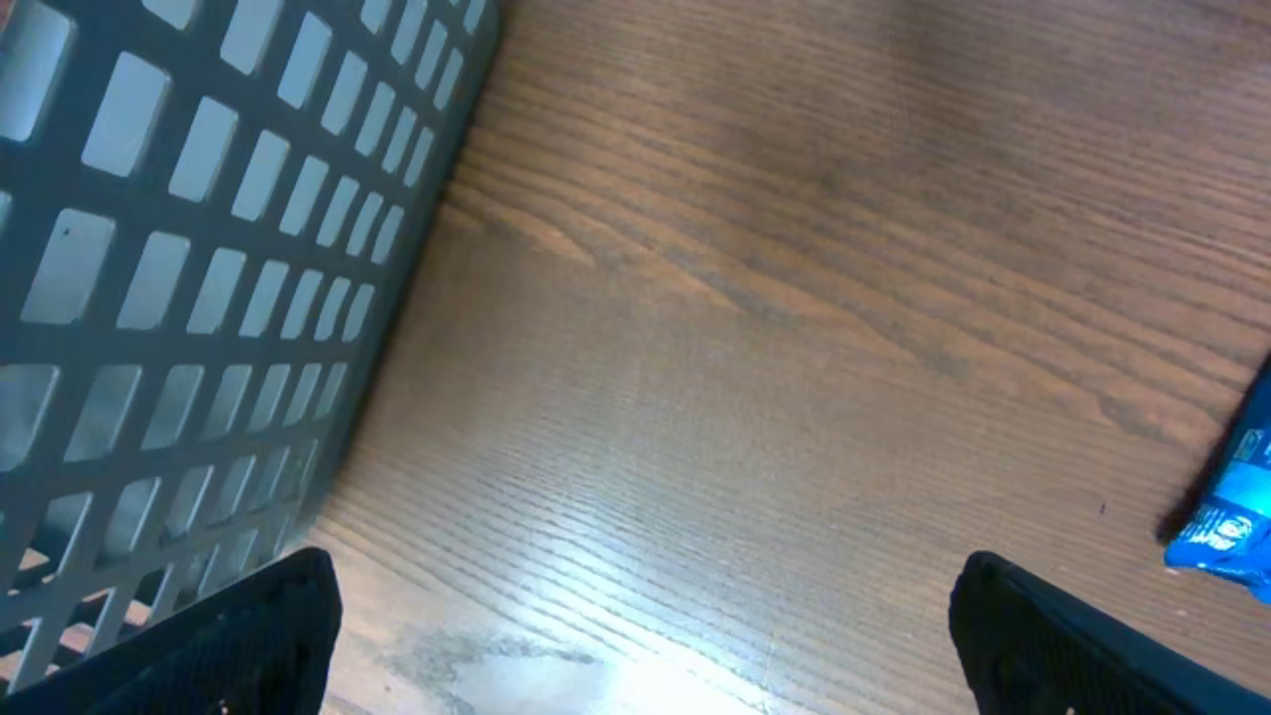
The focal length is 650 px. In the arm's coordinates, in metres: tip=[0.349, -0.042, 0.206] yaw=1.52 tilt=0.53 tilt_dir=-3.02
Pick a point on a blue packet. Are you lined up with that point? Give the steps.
Blue packet: pixel (1220, 545)
Spot straight below the gripper: (683, 458)
Offset right in the picture ≈ 0.224 m
Offset up in the picture ≈ -0.030 m
Picture right, in the arm's axes = (cos(yaw), sin(yaw)) = (cos(1.52), sin(1.52)) = (0.051, 0.999)
Picture up, in the arm's axes = (-sin(yaw), cos(yaw)) = (-0.999, 0.051)
Move = offset right * picture right + offset up * picture up = 0.224 * (0.051, 0.999) + (-0.030) * (-0.999, 0.051) = (0.041, 0.222) m
New position = tip + move = (0.349, -0.042) + (0.041, 0.222) = (0.390, 0.180) m
Length of the move = sqrt(0.041^2 + 0.222^2) = 0.226 m
Lined up (within 0.02 m)? 0.226 >= 0.02, so no
